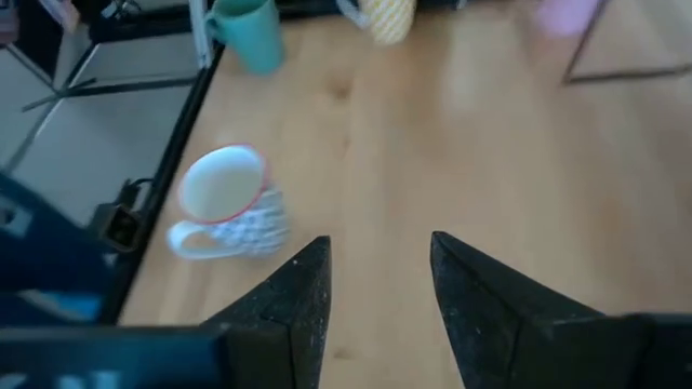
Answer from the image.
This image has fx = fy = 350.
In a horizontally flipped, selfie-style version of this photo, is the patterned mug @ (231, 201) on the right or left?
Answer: Right.
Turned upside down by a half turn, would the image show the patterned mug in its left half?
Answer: No.
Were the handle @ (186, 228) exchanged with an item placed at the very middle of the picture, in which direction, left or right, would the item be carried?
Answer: Left.
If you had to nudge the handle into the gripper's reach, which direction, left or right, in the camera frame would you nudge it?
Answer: Right.
